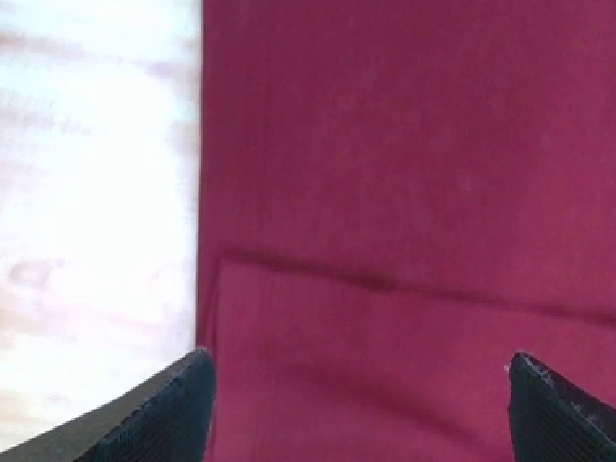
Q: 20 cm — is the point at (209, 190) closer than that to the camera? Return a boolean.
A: False
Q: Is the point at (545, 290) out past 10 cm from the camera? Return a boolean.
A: True
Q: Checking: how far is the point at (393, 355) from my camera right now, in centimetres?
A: Approx. 27.3 cm
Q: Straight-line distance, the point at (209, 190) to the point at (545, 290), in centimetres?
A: Approx. 15.1 cm
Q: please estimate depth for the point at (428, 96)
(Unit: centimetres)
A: Approx. 24.6 cm
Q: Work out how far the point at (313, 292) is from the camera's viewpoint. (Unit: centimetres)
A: Approx. 26.0 cm
